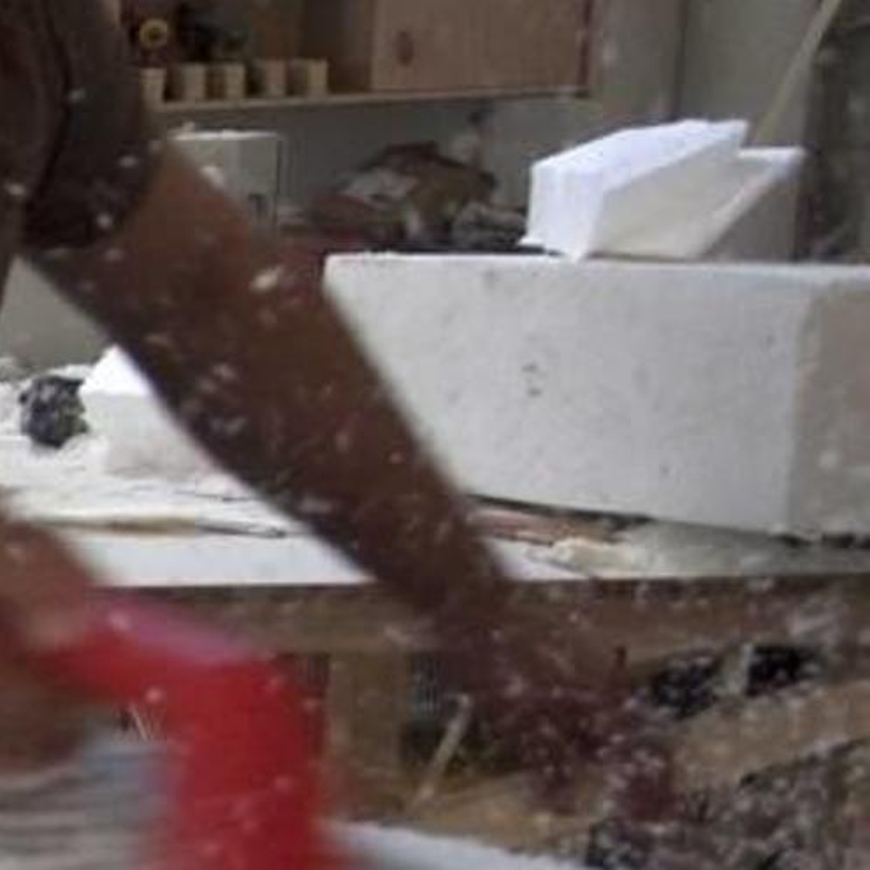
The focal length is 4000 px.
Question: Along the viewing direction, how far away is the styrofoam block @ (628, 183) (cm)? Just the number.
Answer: 385.5

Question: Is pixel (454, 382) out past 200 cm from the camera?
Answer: yes

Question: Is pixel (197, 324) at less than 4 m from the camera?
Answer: yes

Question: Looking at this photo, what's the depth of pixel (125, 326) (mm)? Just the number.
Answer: 2890

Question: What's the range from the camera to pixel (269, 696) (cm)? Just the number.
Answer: 181.7

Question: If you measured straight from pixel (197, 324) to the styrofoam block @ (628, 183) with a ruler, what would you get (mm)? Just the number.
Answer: 1117

